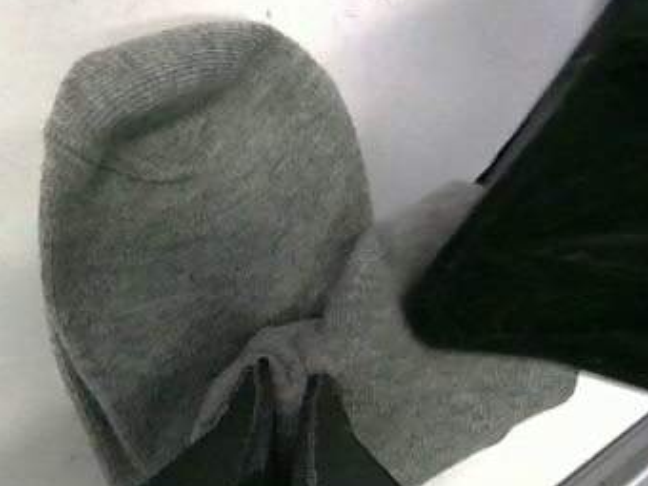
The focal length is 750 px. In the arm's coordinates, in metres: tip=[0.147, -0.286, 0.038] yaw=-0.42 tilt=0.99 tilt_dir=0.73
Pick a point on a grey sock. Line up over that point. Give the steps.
Grey sock: at (204, 189)
Where the gripper would land: (237, 374)
Gap right in the picture ≈ -0.013 m
Gap up in the picture ≈ 0.041 m
Picture right, in the arm's axes = (cos(yaw), sin(yaw)) = (cos(-0.42), sin(-0.42)) = (0.913, -0.408)
Picture up, in the arm's axes = (-sin(yaw), cos(yaw)) = (0.408, 0.913)
Move = gap right × picture right + gap up × picture up = -0.013 × (0.913, -0.408) + 0.041 × (0.408, 0.913) = (0.005, 0.043) m
Target = tip + move = (0.147, -0.286) + (0.005, 0.043) = (0.152, -0.243) m
Length of the move = √(0.005² + 0.043²) = 0.043 m
Already lined up (within 0.02 m)? 0.043 ≥ 0.02, so no
